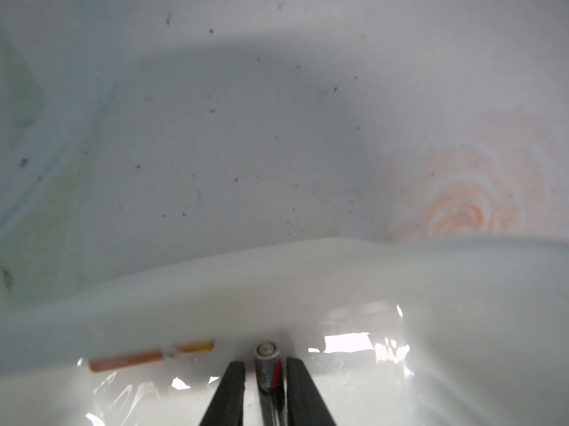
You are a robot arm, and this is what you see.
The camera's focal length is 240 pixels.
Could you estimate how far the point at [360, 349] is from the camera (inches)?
3.6 in.
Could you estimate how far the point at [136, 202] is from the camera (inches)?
3.1 in.
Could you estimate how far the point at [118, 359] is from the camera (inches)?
3.2 in.
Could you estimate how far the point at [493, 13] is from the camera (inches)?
3.4 in.
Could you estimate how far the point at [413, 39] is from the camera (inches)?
3.3 in.
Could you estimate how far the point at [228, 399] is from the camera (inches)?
2.6 in.
